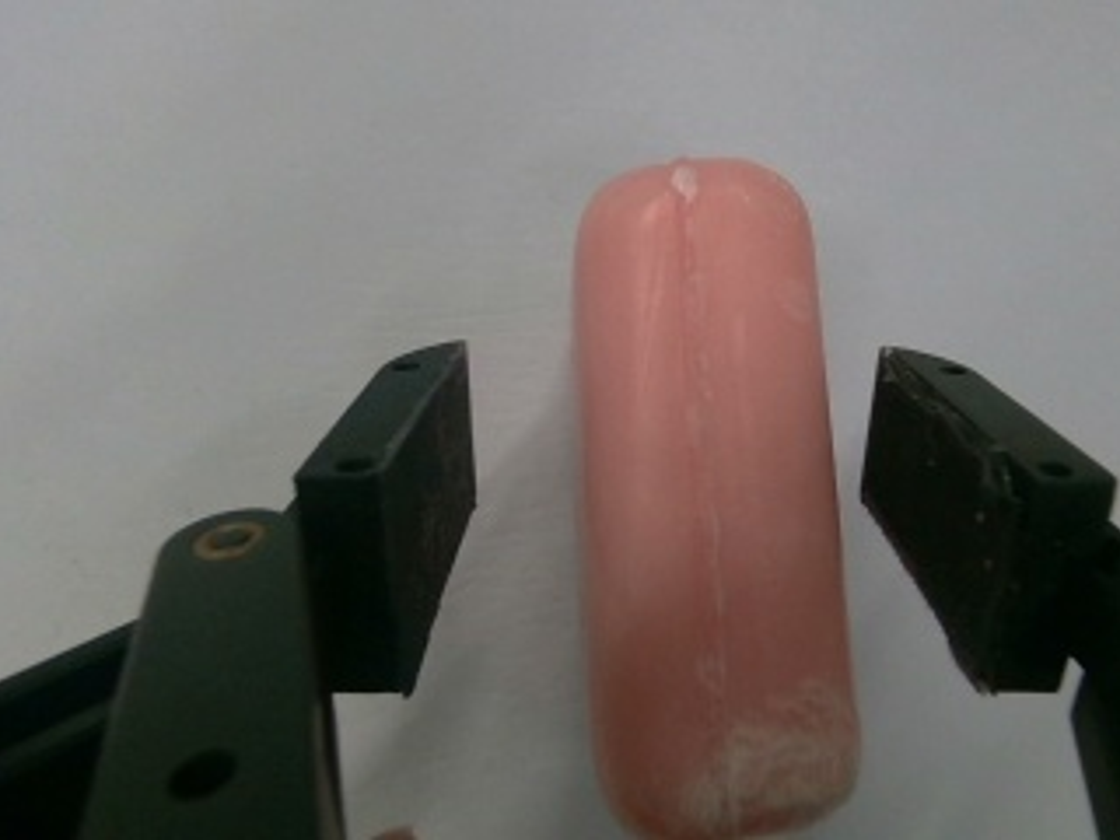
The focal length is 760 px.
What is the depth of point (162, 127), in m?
0.140
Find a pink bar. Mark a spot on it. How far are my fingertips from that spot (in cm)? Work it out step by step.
Where the fingertips would meet: pixel (656, 387), depth ≈ 10.8 cm
Pink bar: pixel (722, 687), depth ≈ 7.9 cm
Forward = object depth - fingertip depth = 7.9 - 10.8 = -2.9 cm
Right of the fingertips ≈ 0.6 cm
Down from the fingertips ≈ 3.2 cm
Distance = sqrt(forward^2 + right^2 + down^2) = sqrt((-2.9)^2 + 0.6^2 + 3.2^2) = 4.4 cm
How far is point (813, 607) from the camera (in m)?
0.081
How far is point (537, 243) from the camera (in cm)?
14.1
